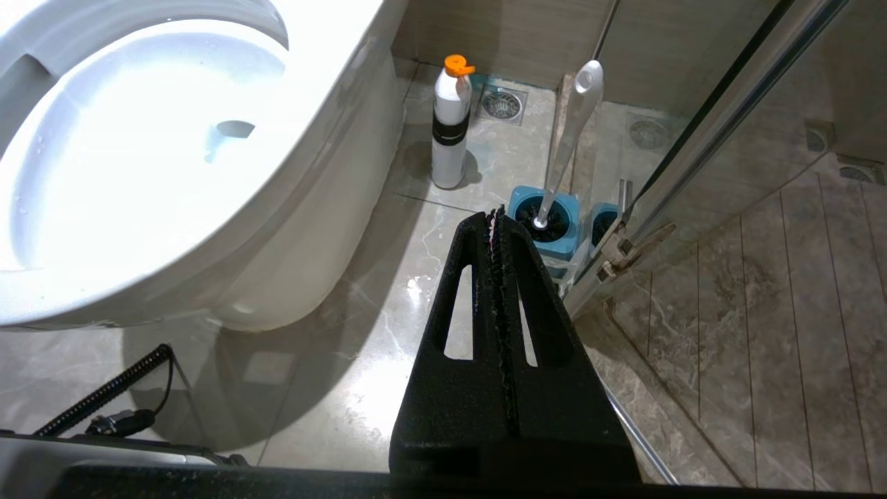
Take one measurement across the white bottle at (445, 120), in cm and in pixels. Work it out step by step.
Real size ≈ 5.5 cm
Endpoints: (433, 119), (467, 123)
Apparent size = √((467 − 433)² + (123 − 119)²) = 34 px
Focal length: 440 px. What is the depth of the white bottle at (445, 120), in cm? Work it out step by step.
Depth = focal length × real size ÷ apparent size = 440 × 5.5 ÷ 34 = 71.2 cm
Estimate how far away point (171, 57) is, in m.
0.56
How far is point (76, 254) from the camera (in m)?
0.43
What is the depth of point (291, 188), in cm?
43.2
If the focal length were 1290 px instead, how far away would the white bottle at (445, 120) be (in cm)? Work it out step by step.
Depth = focal length × real size ÷ apparent size = 1290 × 5.5 ÷ 34 = 208.7 cm
